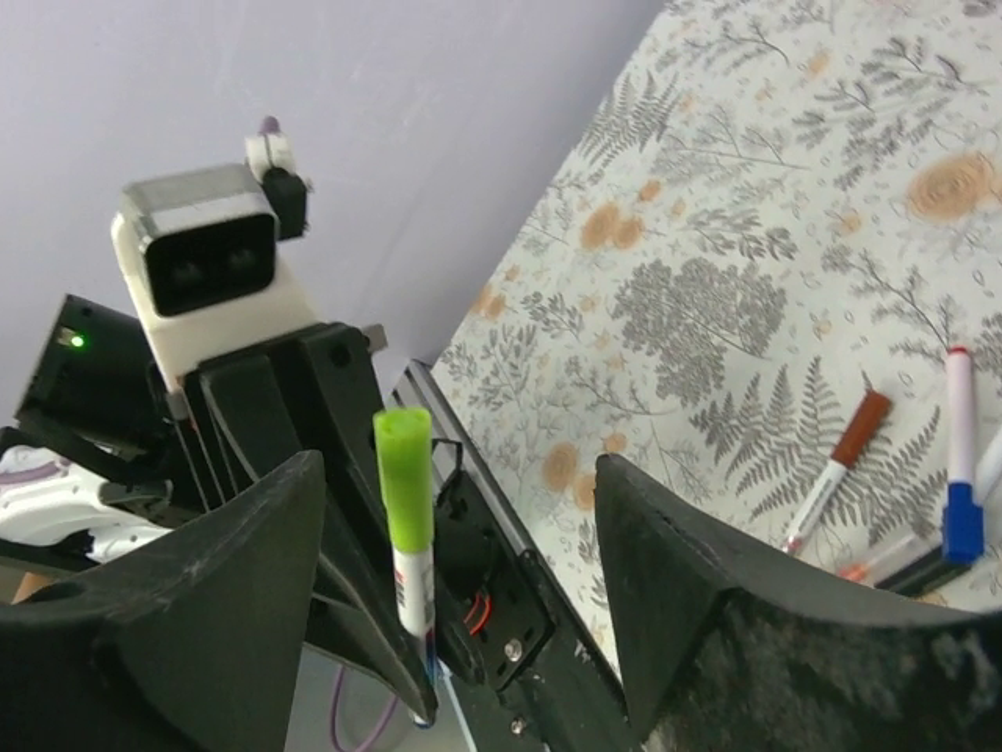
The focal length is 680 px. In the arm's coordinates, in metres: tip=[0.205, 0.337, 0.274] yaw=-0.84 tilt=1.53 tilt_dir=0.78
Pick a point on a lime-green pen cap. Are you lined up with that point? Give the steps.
Lime-green pen cap: at (400, 423)
Where the gripper would land if it went straight down: (969, 656)
Error right in the image ≈ -0.008 m
Error up in the image ≈ 0.009 m
Image right, in the arm's axes = (cos(yaw), sin(yaw)) = (cos(-0.84), sin(-0.84)) = (0.667, -0.745)
Image up, in the arm's axes = (-sin(yaw), cos(yaw)) = (0.745, 0.667)
Move = error right · image right + error up · image up = -0.008 · (0.667, -0.745) + 0.009 · (0.745, 0.667) = (0.001, 0.012) m
Target = tip + move = (0.205, 0.337) + (0.001, 0.012) = (0.206, 0.349) m
Length of the move = √(0.001² + 0.012²) = 0.012 m
Lined up (within 0.02 m)? 0.012 < 0.02, so yes
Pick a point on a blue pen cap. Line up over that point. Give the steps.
Blue pen cap: at (962, 517)
Where the gripper would land if it went straight down: (969, 656)
Error right in the image ≈ 0.024 m
Error up in the image ≈ 0.048 m
Image right, in the arm's axes = (cos(yaw), sin(yaw)) = (cos(-0.84), sin(-0.84)) = (0.667, -0.745)
Image up, in the arm's axes = (-sin(yaw), cos(yaw)) = (0.745, 0.667)
Move = error right · image right + error up · image up = 0.024 · (0.667, -0.745) + 0.048 · (0.745, 0.667) = (0.052, 0.014) m
Target = tip + move = (0.205, 0.337) + (0.052, 0.014) = (0.257, 0.351) m
Length of the move = √(0.052² + 0.014²) = 0.054 m
Lined up already (within 0.02 m)? 0.054 ≥ 0.02, so no
